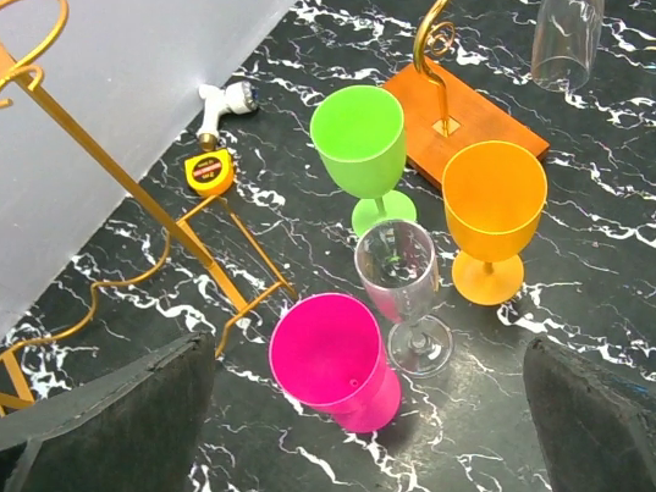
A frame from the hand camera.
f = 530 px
Would the gold rack at pixel (16, 70) remain out ahead of the end effector after it moves 0.082 metres forward? Yes or no?
Answer: Yes.
Which way is the gold rack at pixel (16, 70), left or right of the gripper jaws?
Answer: To bring the tool in line with the gold rack at pixel (16, 70), nudge it left.
